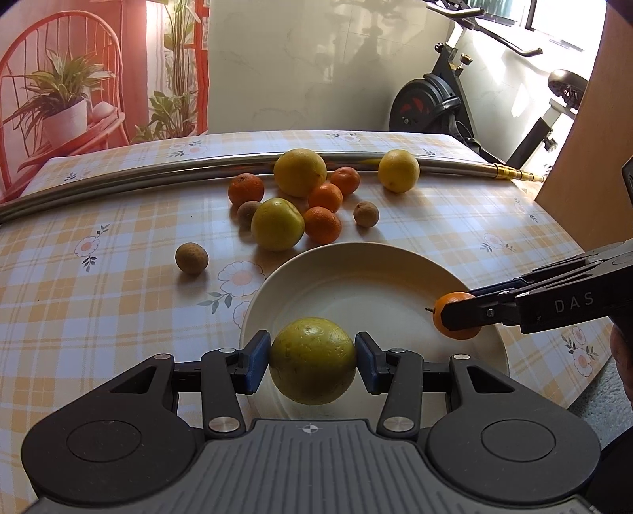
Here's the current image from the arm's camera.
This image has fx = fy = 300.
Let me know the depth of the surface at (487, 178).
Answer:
roughly 18.7 inches
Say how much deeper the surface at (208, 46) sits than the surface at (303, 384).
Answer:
roughly 32.9 inches
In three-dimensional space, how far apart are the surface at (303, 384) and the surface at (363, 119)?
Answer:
roughly 65.0 inches
